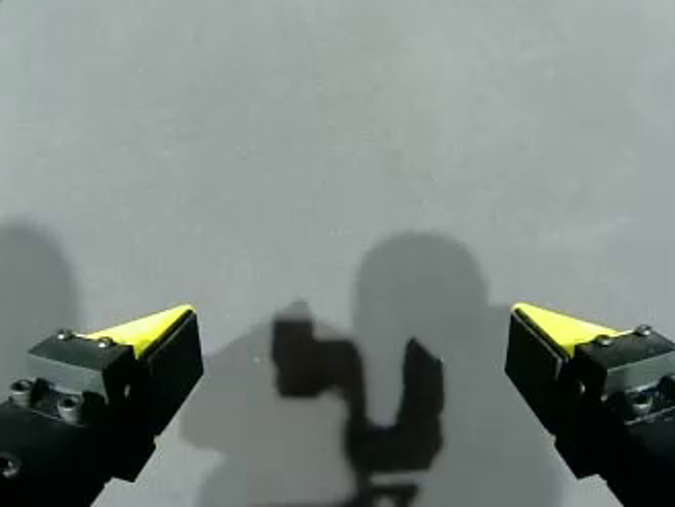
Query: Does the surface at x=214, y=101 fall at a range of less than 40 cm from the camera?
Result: Yep
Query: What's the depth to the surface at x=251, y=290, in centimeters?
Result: 23.9 cm
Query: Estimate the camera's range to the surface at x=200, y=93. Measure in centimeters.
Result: 26.1 cm
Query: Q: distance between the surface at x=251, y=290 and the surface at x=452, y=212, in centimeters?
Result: 12.1 cm
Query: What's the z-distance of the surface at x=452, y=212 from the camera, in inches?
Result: 9.6 in
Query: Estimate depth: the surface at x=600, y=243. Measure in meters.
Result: 0.236 m
